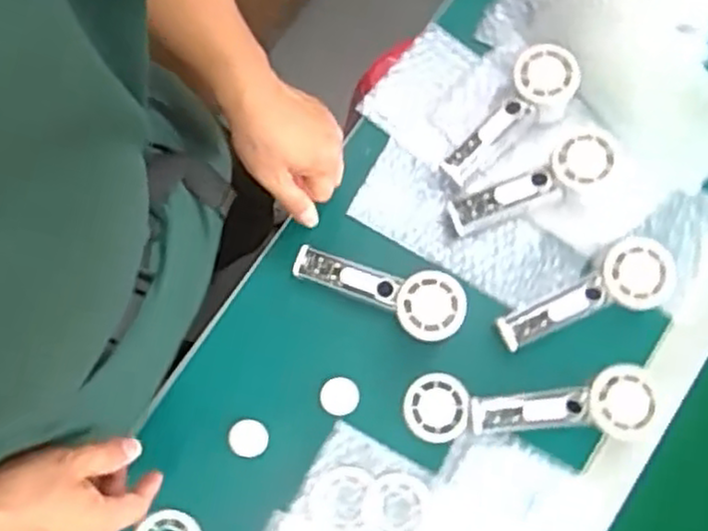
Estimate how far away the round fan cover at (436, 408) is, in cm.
66.2
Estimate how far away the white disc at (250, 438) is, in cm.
65.7
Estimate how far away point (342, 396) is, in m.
0.665
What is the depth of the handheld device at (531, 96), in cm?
68.3
